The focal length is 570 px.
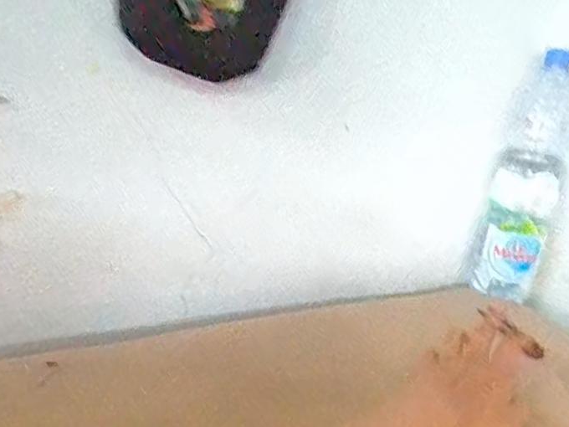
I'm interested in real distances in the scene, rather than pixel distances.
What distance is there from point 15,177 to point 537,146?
1.986 feet

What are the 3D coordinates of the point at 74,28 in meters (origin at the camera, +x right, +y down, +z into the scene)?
(-0.185, -0.163, 0.506)

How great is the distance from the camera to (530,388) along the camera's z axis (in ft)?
1.639

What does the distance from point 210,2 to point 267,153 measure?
0.196 metres

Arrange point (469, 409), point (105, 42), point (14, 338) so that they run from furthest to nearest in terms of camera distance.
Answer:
1. point (14, 338)
2. point (105, 42)
3. point (469, 409)

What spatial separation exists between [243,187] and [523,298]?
39.7 centimetres

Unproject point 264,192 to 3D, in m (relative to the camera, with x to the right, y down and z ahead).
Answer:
(-0.025, -0.026, 0.710)

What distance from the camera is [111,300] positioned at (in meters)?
0.705

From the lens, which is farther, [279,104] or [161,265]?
[161,265]

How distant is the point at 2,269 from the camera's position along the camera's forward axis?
631mm

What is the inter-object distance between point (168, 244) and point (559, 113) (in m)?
0.507

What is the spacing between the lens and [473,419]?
1.481 feet

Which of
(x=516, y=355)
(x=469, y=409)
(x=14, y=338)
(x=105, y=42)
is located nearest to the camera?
(x=469, y=409)

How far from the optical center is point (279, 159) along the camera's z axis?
27.06 inches

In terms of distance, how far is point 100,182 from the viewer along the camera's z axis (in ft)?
1.947

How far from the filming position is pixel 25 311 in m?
0.673

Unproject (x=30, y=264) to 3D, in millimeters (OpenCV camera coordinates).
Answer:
(-284, 58, 642)

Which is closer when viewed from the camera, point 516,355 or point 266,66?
point 516,355

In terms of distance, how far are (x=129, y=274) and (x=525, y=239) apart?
1.634 ft

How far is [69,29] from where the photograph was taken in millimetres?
495

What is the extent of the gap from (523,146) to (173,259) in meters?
0.460

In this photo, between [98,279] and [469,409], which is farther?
[98,279]

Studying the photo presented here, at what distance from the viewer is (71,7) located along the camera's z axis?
47.3 cm
